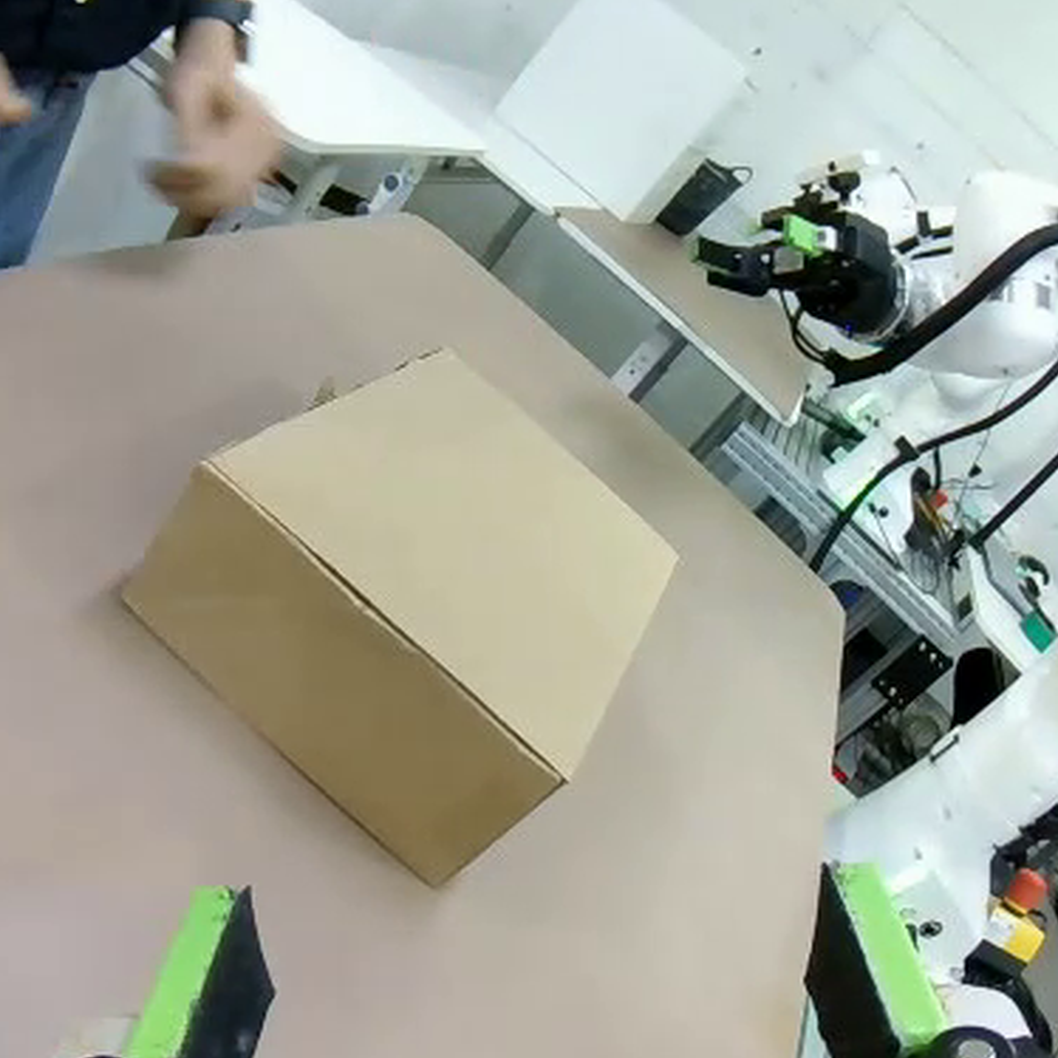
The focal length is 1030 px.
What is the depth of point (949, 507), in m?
2.22
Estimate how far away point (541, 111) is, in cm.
197.1
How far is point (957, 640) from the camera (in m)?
1.73
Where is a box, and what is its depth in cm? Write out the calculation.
Pixel: (394, 575)
Opposite edges: (246, 442), (586, 749)
Size in the image = sqrt((586 - 246)^2 + (749 - 442)^2) = 458 px
Real size ≈ 17.5 cm
Distance from the camera = focal length * real size / size in the image = 1030 * 17.5 / 458 = 39.4 cm
